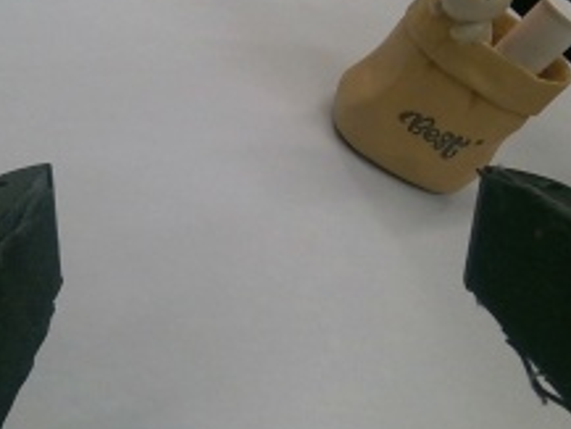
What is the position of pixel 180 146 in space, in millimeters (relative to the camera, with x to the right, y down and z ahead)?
(-45, -29, 235)

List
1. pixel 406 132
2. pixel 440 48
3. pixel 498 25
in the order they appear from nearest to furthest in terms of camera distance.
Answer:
pixel 440 48, pixel 406 132, pixel 498 25

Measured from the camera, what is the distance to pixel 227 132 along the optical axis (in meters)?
0.257

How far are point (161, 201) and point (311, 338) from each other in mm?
73

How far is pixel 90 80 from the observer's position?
0.766 ft

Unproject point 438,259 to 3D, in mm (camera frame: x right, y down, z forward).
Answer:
(68, 20, 273)

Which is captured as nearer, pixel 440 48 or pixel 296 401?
pixel 296 401

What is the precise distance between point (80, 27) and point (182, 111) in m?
0.065

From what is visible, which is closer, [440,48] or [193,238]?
[193,238]

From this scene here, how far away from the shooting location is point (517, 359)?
253 millimetres

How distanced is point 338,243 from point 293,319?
5.0cm

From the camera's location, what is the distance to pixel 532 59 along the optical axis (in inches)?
10.90

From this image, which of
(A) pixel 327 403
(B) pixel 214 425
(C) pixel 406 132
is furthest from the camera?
(C) pixel 406 132

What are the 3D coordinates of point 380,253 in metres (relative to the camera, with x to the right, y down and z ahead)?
(0.039, 0.017, 0.255)

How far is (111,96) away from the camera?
0.768 ft

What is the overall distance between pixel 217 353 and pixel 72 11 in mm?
180

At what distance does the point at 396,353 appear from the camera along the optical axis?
0.723 ft

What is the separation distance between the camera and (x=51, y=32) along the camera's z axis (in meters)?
0.241

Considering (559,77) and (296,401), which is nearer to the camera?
(296,401)

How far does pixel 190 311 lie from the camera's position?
185 mm

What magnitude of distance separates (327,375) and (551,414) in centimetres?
10.2

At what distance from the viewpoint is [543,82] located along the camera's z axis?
25.8 centimetres

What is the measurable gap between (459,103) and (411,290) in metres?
0.086
